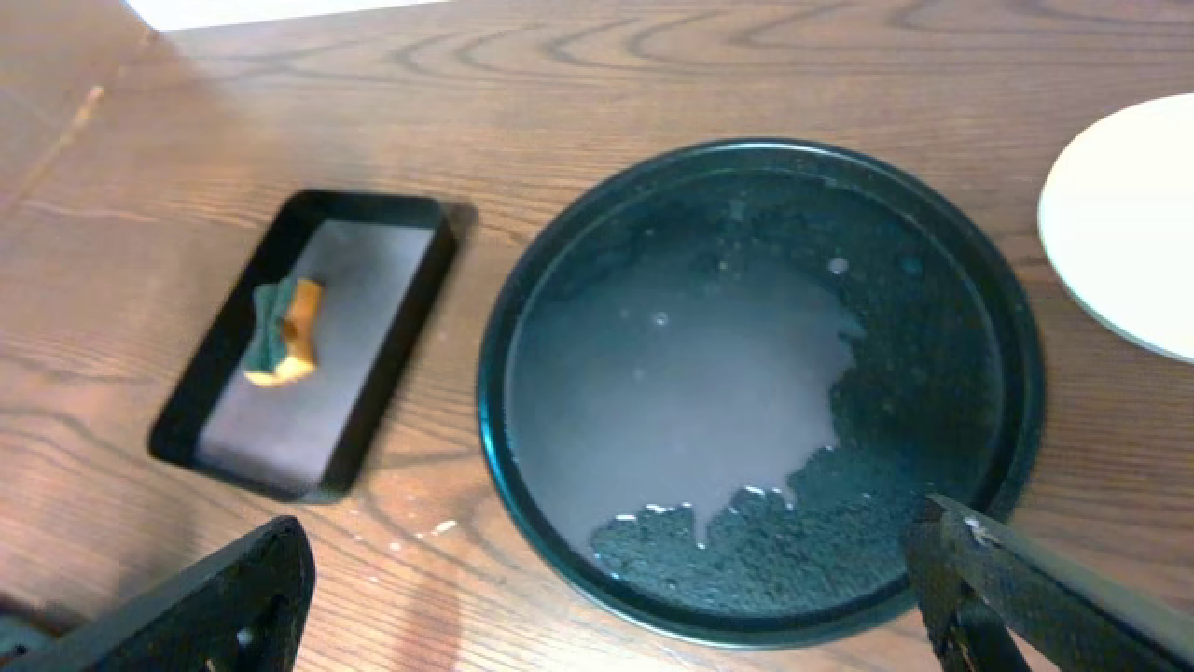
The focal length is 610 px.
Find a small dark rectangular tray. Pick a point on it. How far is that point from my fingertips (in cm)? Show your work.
Where the fingertips would meet: at (590, 556), depth: about 9.5 cm
Small dark rectangular tray: at (275, 439), depth: about 49.3 cm
Ahead = object depth - fingertip depth = 49.3 - 9.5 = 39.8 cm
Right of the fingertips: about -25.9 cm
Down from the fingertips: about 5.2 cm
Total distance = sqrt(ahead^2 + right^2 + down^2) = sqrt(39.8^2 + (-25.9)^2 + 5.2^2) = 47.8 cm
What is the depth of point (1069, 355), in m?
0.357
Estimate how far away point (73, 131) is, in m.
0.845
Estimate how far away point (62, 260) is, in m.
0.706
